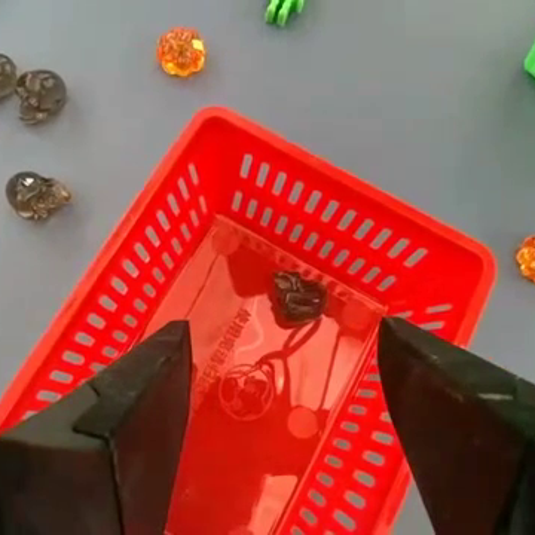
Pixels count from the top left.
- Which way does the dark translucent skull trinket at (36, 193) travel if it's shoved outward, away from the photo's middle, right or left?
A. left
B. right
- A
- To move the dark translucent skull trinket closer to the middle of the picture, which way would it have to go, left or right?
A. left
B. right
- B
